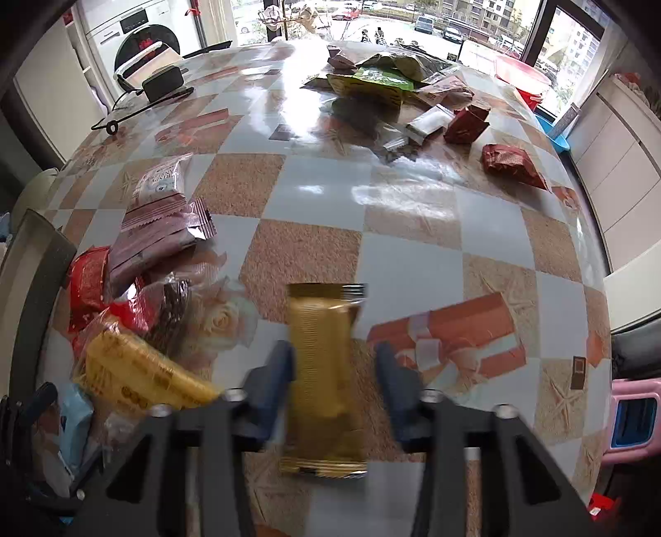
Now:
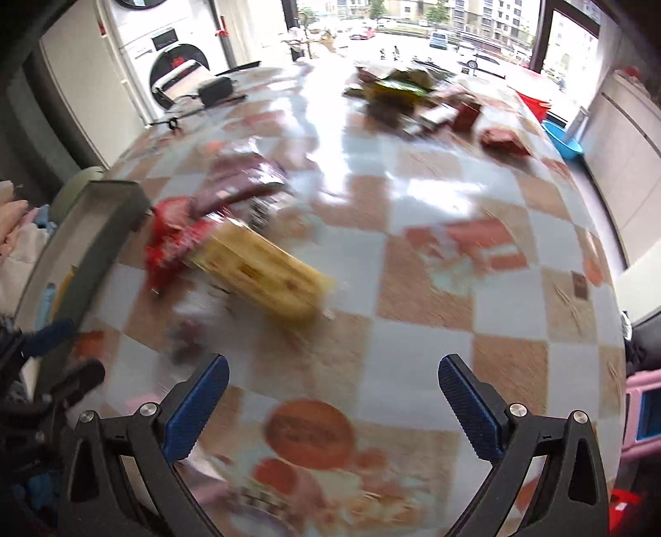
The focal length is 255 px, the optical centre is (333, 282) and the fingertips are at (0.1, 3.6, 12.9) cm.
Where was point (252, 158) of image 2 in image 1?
[170, 200]
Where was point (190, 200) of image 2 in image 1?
[107, 256]
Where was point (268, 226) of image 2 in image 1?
[181, 320]
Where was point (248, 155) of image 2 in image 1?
[167, 195]
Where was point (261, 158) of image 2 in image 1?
[181, 200]
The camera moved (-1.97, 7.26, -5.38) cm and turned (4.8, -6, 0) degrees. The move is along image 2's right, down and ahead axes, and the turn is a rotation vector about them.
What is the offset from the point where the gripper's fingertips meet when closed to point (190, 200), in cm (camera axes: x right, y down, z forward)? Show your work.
Match in image 1: (107, 256)
Lens distortion: too large to triangulate
Depth: about 20.7 cm
Right of the camera: about -13.6 cm
Down from the camera: about -7.8 cm
Offset = (right, down, depth) - fingertips = (-13.6, -7.8, 20.7) - (0.1, 3.6, 12.9) = (-13.7, -11.4, 7.8) cm
Would the fingertips close on that exact spot? no
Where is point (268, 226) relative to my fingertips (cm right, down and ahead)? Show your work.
Match in image 1: (181, 320)
Lens distortion: significant, but it mostly cancels in the depth
Corrected for the turn = (181, 320) rotated by (-4.8, 6, 0) degrees = (213, 339)
Parallax in y = 339 - 226 = 113 px
Pixels from centre = 339 - 282 = 57 px
Depth = (focal length * move down - pixels from centre * move ahead) / parallax = (255 * 7.26 - 57 * (-5.38)) / 113 = (1851.3 - (-306.66)) / 113 = 2157.96 / 113 = 19.1 cm
Right of the camera: about -5.0 cm
Down from the camera: about -4.3 cm
Offset = (right, down, depth) - fingertips = (-5.0, -4.3, 19.1) - (0.1, 3.6, 12.9) = (-5.1, -7.9, 6.2) cm
Would the fingertips close on that exact spot? no
